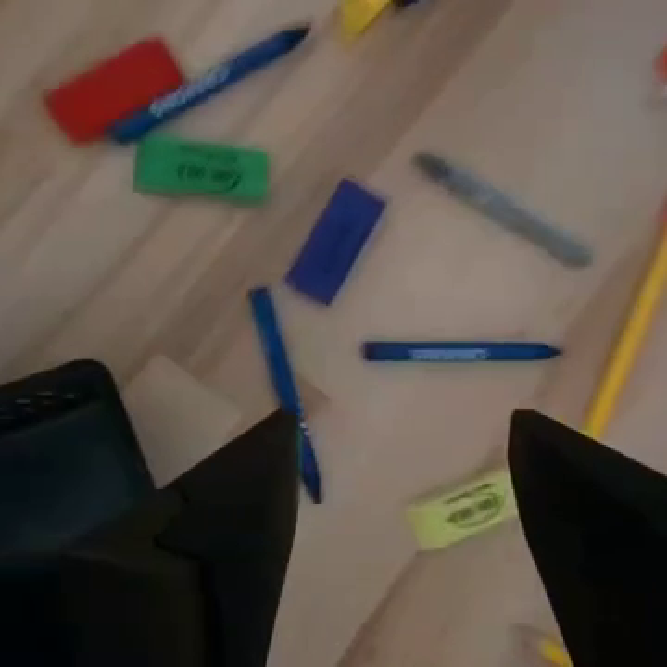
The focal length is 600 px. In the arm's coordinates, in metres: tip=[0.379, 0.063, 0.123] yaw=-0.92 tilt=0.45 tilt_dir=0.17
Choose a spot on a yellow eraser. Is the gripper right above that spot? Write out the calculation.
Yellow eraser: pixel (462, 510)
Going straight down, the gripper lands at: (312, 401)
Offset right in the picture ≈ 0.063 m
Offset up in the picture ≈ -0.046 m
Picture right, in the arm's axes = (cos(yaw), sin(yaw)) = (cos(-0.92), sin(-0.92)) = (0.606, -0.796)
Picture up, in the arm's axes = (-sin(yaw), cos(yaw)) = (0.796, 0.606)
Move = offset right × picture right + offset up × picture up = 0.063 × (0.606, -0.796) + (-0.046) × (0.796, 0.606) = (0.002, -0.078) m
Goal = tip + move = (0.379, 0.063) + (0.002, -0.078) = (0.381, -0.015) m
Distance to move = √(0.002² + (-0.078)²) = 0.078 m
Lined up (within 0.02 m)? 0.078 ≥ 0.02, so no
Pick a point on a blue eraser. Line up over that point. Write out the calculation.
Blue eraser: pixel (336, 239)
Going straight down, the gripper lands at: (312, 401)
Offset right in the picture ≈ 0.007 m
Offset up in the picture ≈ 0.064 m
Picture right, in the arm's axes = (cos(yaw), sin(yaw)) = (cos(-0.92), sin(-0.92)) = (0.606, -0.796)
Picture up, in the arm's axes = (-sin(yaw), cos(yaw)) = (0.796, 0.606)
Move = offset right × picture right + offset up × picture up = 0.007 × (0.606, -0.796) + 0.064 × (0.796, 0.606) = (0.055, 0.033) m
Goal = tip + move = (0.379, 0.063) + (0.055, 0.033) = (0.434, 0.096) m
Distance to move = √(0.055² + 0.033²) = 0.064 m
Lined up before the move (within 0.02 m)? 0.064 ≥ 0.02, so no
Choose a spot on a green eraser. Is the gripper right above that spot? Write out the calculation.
Green eraser: pixel (202, 171)
Going straight down, the gripper lands at: (312, 401)
Offset right in the picture ≈ -0.044 m
Offset up in the picture ≈ 0.086 m
Picture right, in the arm's axes = (cos(yaw), sin(yaw)) = (cos(-0.92), sin(-0.92)) = (0.606, -0.796)
Picture up, in the arm's axes = (-sin(yaw), cos(yaw)) = (0.796, 0.606)
Move = offset right × picture right + offset up × picture up = -0.044 × (0.606, -0.796) + 0.086 × (0.796, 0.606) = (0.042, 0.087) m
Goal = tip + move = (0.379, 0.063) + (0.042, 0.087) = (0.421, 0.150) m
Distance to move = √(0.042² + 0.087²) = 0.097 m
Lined up (within 0.02 m)? 0.097 ≥ 0.02, so no
